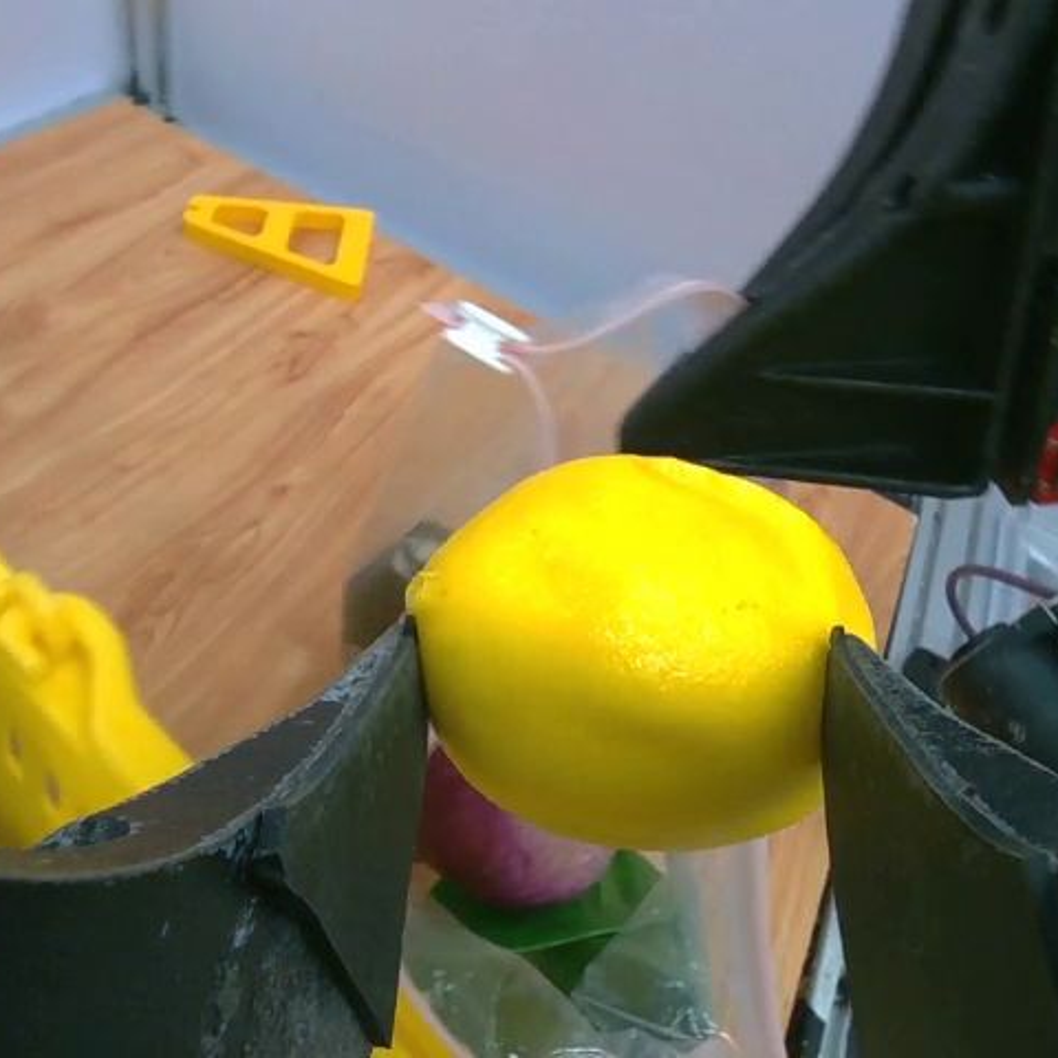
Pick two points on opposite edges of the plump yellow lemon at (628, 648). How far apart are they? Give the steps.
Actual size ≈ 5.8 cm
Edges: (569, 836), (688, 464)
Apparent size = sqrt((688 - 569)^2 + (836 - 464)^2) = 391 px
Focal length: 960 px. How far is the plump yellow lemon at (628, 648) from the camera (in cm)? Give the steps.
Distance = focal length * actual size / apparent size = 960 * 5.8 / 391 = 14.2 cm
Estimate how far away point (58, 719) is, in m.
0.197
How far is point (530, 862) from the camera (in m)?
0.229
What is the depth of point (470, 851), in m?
0.228
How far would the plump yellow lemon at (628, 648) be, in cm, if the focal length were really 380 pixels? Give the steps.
Distance = focal length * actual size / apparent size = 380 * 5.8 / 391 = 5.6 cm
